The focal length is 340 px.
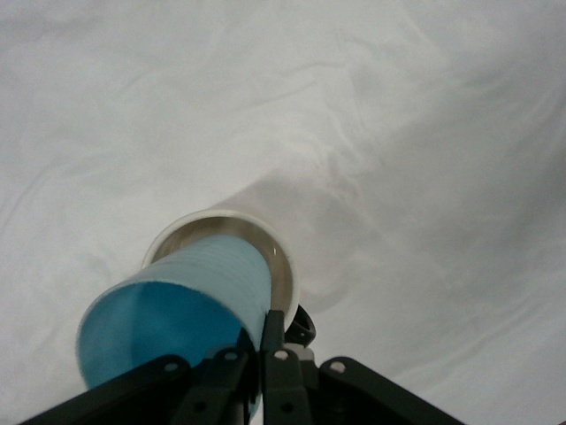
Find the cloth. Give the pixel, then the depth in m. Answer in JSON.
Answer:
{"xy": [398, 134], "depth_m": 0.278}

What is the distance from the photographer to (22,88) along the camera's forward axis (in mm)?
254

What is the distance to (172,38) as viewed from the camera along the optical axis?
0.26 metres

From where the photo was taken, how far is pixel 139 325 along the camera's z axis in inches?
6.87

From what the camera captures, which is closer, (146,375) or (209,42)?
(146,375)

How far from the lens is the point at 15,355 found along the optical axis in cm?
28.4

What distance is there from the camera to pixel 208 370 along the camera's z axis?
10.9 cm

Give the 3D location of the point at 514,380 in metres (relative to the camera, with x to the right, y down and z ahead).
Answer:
(0.208, 0.149, 0.309)

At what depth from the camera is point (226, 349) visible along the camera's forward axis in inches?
4.83

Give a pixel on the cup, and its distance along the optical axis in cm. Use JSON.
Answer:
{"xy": [177, 311], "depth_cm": 20.0}

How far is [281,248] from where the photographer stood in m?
0.22

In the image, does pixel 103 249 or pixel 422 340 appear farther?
pixel 422 340

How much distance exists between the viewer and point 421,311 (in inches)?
11.66

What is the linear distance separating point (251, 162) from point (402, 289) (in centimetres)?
16.7

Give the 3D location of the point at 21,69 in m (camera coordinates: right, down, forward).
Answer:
(-0.196, -0.109, 0.252)

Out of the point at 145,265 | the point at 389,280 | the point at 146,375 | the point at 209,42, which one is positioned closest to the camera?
the point at 146,375

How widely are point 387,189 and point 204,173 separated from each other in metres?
0.15

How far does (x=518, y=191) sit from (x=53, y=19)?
38.9cm

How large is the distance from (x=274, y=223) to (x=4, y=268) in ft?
0.72
